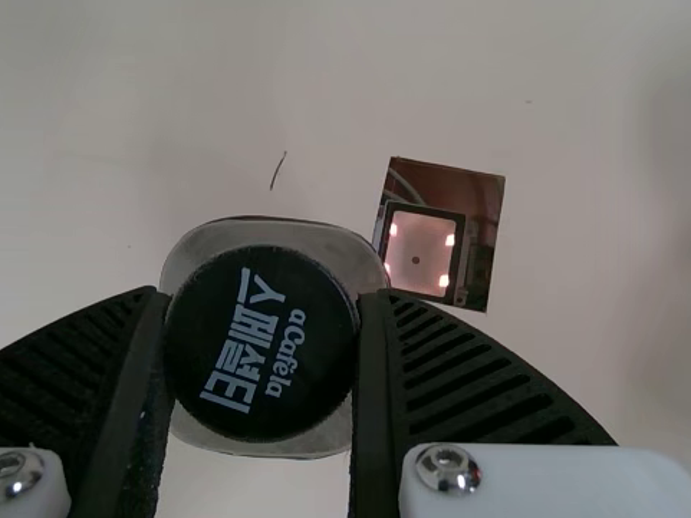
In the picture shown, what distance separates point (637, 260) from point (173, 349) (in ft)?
0.827

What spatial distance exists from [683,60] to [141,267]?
0.304m

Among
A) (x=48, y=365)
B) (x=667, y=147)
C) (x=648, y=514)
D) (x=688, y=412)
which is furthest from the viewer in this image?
(x=667, y=147)

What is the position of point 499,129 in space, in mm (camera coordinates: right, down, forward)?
(80, -67, 297)

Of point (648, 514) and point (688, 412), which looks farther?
point (688, 412)

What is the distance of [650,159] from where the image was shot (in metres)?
0.295

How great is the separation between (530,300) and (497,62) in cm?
12.8

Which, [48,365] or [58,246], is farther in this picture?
[58,246]

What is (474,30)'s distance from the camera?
30.7 cm

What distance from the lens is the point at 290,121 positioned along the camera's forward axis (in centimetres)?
29.7

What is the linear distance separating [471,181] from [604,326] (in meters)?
0.095

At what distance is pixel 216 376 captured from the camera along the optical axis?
4.24 inches

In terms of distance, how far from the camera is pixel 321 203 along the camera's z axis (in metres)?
0.290

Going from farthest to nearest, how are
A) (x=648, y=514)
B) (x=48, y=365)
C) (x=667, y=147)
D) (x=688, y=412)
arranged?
(x=667, y=147), (x=688, y=412), (x=48, y=365), (x=648, y=514)

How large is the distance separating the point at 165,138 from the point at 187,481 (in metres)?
0.176

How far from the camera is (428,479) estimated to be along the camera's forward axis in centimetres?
6.7

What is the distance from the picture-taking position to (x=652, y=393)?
10.84 inches

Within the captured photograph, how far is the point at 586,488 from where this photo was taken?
2.65 inches

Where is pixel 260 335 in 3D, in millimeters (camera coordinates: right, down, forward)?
(-17, 15, 109)

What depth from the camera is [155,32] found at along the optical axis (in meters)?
0.306

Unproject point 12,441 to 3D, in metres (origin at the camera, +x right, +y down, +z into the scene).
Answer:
(-0.048, 0.026, 0.077)

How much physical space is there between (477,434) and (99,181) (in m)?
0.264

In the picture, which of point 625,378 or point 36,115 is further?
point 36,115
